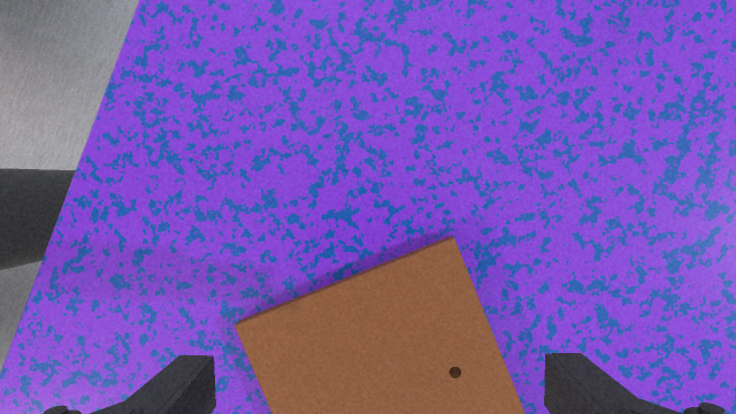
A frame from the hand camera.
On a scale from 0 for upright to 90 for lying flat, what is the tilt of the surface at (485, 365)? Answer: 90°.
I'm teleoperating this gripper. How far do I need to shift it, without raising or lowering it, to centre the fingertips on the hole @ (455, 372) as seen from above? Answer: 4.2 centimeters.
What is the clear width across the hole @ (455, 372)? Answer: 0.5 centimeters.
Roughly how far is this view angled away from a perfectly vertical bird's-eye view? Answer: 4°.
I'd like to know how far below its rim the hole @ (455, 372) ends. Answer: 0.4 centimeters.
